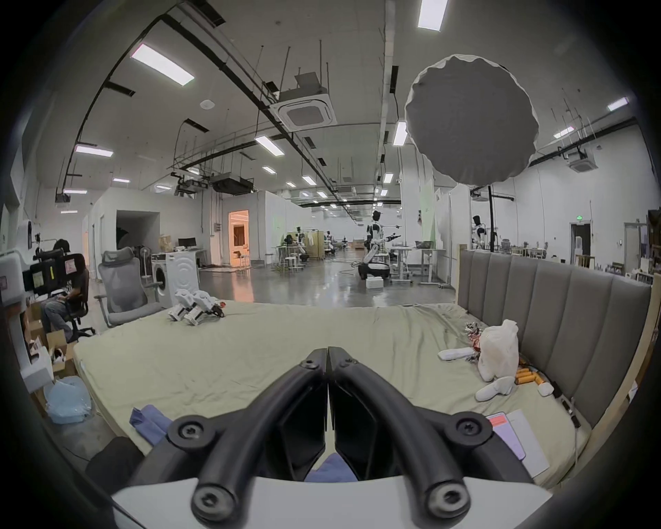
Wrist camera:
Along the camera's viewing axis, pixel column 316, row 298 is 3.20 m out.
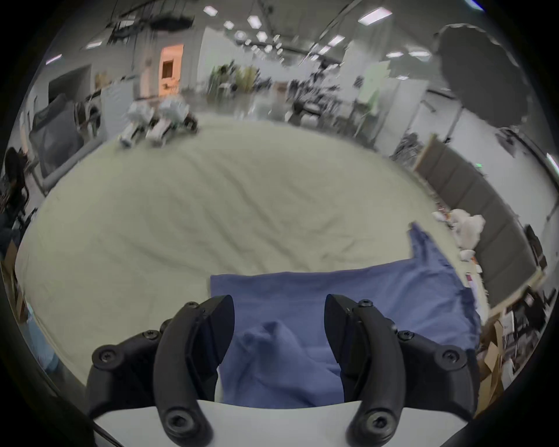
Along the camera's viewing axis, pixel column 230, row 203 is 0.31 m out.
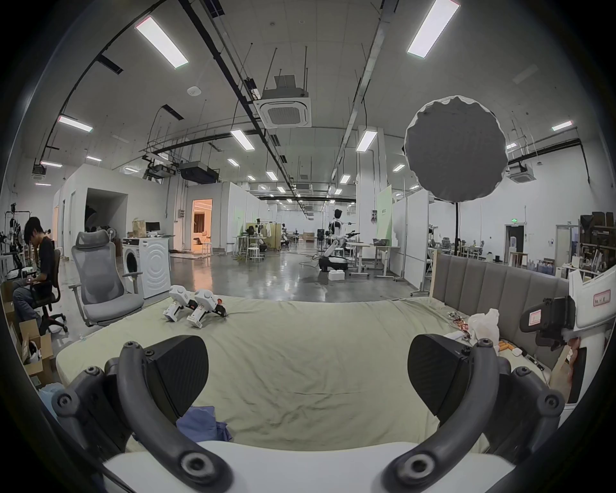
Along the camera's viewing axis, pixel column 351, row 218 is 7.34 m out.
